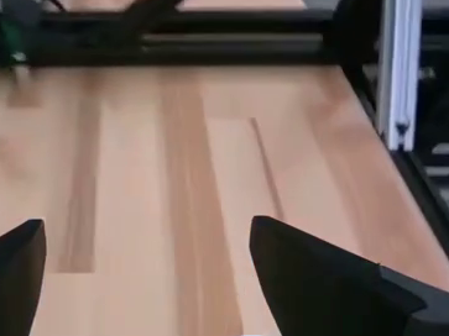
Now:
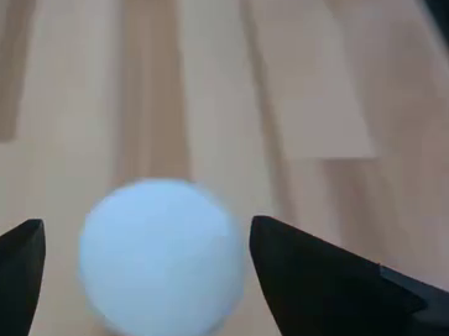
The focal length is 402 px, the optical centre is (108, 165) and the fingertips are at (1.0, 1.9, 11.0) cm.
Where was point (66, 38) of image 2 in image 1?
[126, 181]
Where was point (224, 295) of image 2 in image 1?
out of view
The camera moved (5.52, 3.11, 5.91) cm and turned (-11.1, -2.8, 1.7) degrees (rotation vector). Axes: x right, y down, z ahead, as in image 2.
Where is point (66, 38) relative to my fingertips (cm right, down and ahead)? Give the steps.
In image 1: (126, 181)
Lens distortion: small
Corrected for the turn = (126, 181) rotated by (11.1, 2.8, -1.7) degrees = (145, 102)
Disparity in x = 145 - 66 = 79 px
Pixels from centre = 145 - 108 = 37 px
Depth = (focal length * move right - pixels from centre * move ahead) / disparity = (402 * 5.52 - 37 * 5.91) / 79 = (2219.04 - 218.67) / 79 = 2000.37 / 79 = 25.3 cm
Right of the camera = (x - centre x) * depth / focal length = (66 - 108) * 25.3 / 402 = -2.6 cm
Down from the camera = (y - centre y) * depth / focal length = (38 - 165) * 25.3 / 402 = -8.0 cm
Offset = (right, down, depth) - fingertips = (-2.6, -8.0, 25.3) - (1.0, 1.9, 11.0) = (-3.6, -9.9, 14.3) cm
Between the fingers? no
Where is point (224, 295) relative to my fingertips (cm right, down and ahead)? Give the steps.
In image 1: out of view, so can't triangulate
Estimated depth ≈ 10.1 cm
Right of the camera = (x - centre x) * depth / focal length = (224 - 108) * 10.1 / 402 = 2.9 cm
Down from the camera = (y - centre y) * depth / focal length = (295 - 165) * 10.1 / 402 = 3.3 cm
Offset = (right, down, depth) - fingertips = (2.9, 3.3, 10.1) - (1.0, 1.9, 11.0) = (1.9, 1.4, -0.9) cm
Between the fingers? maybe
